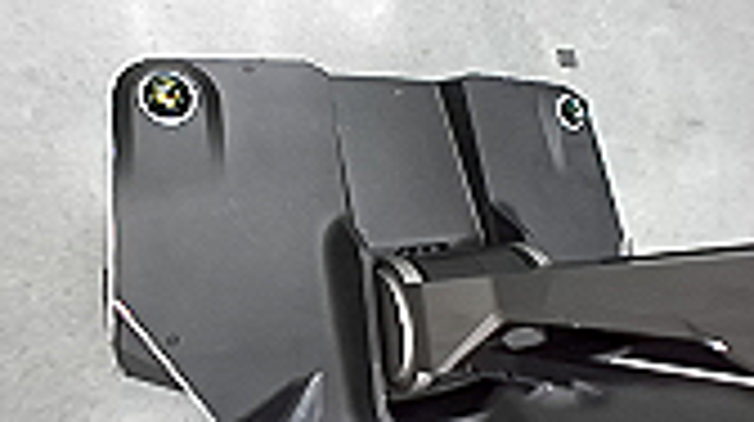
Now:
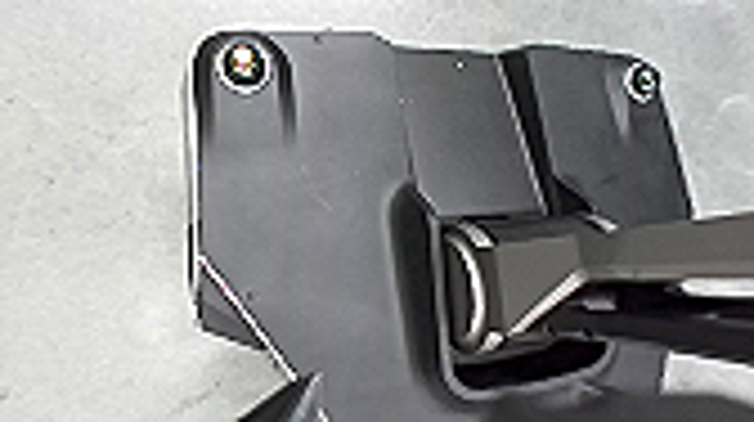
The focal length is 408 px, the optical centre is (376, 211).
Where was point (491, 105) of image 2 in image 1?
[429, 132]
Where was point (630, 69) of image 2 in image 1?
[561, 100]
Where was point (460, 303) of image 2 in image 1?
[392, 338]
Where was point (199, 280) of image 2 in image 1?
[116, 329]
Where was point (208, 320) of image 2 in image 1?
[131, 367]
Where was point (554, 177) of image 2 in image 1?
[491, 205]
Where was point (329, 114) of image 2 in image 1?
[261, 145]
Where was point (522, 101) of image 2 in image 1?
[460, 127]
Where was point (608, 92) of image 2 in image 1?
[541, 120]
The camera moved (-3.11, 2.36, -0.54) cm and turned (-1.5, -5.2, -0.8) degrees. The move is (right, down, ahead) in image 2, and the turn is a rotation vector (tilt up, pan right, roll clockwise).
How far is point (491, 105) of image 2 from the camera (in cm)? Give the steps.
Match in image 1: (429, 132)
Lens distortion: small
With the camera's turn undone = (429, 132) rotated by (1.5, 5.2, 0.8) degrees = (469, 120)
Parallax in x = 469 - 491 = -22 px
Pixels from centre = 469 - 376 = 93 px
Depth = (focal length * move right - pixels from centre * move ahead) / parallax = (408 * (-3.11) - 93 * (-0.54)) / (-22) = (-1268.88 - (-50.22)) / (-22) = -1218.66 / (-22) = 55.4 cm
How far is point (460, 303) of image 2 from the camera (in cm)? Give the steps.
Match in image 1: (392, 338)
Lens distortion: small
With the camera's turn undone = (392, 338) rotated by (1.5, 5.2, 0.8) degrees = (427, 328)
Parallax in x = 427 - 460 = -33 px
Pixels from centre = 427 - 376 = 51 px
Depth = (focal length * move right - pixels from centre * move ahead) / parallax = (408 * (-3.11) - 51 * (-0.54)) / (-33) = (-1268.88 - (-27.54)) / (-33) = -1241.34 / (-33) = 37.6 cm
